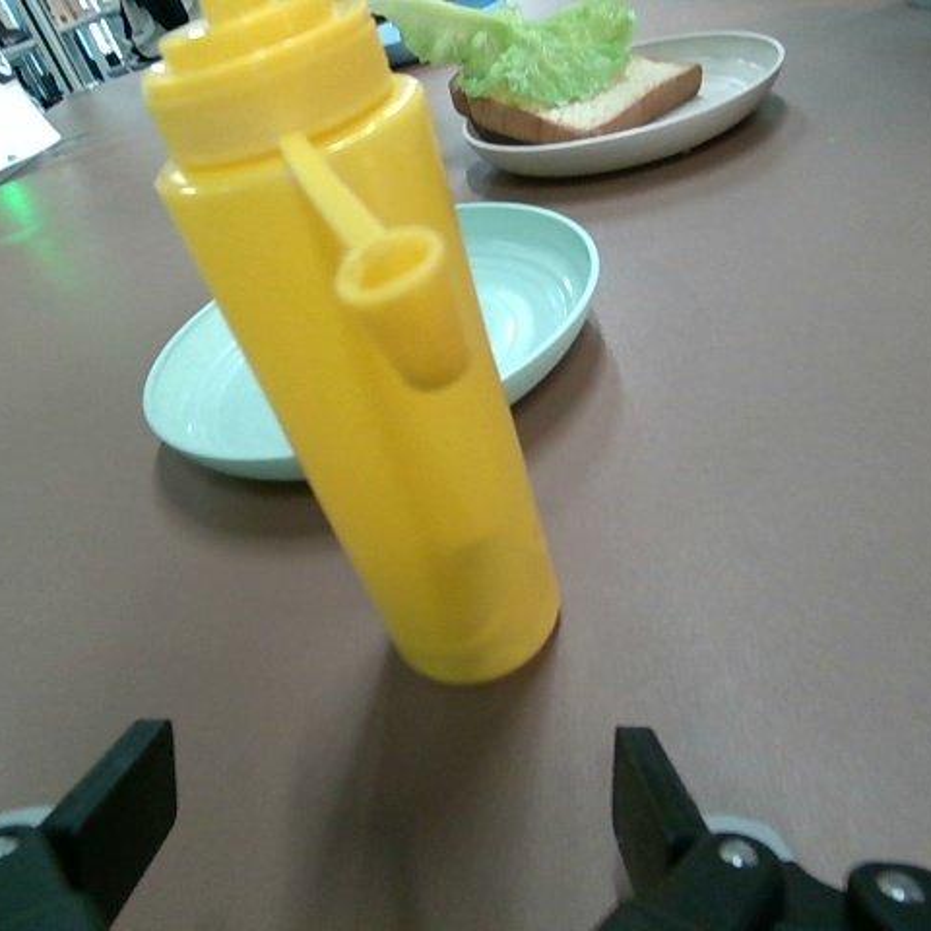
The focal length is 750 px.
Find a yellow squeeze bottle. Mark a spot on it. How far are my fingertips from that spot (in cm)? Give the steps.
Where the fingertips would meet: at (401, 741), depth ≈ 16.4 cm
Yellow squeeze bottle: at (301, 185), depth ≈ 10.4 cm
Ahead = object depth − fingertip depth = 10.4 − 16.4 = -6.0 cm
Right of the fingertips ≈ -1.0 cm
Down from the fingertips ≈ -9.9 cm
Distance = √(ahead² + right² + down²) = √((-6.0)² + (-1.0)² + (-9.9)²) = 11.6 cm
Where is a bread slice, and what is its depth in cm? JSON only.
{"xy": [650, 86], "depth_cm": 45.4}
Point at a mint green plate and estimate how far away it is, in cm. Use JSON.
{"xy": [534, 262], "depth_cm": 34.3}
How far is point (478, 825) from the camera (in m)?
0.16
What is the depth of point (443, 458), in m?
0.14
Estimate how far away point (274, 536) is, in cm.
26.1
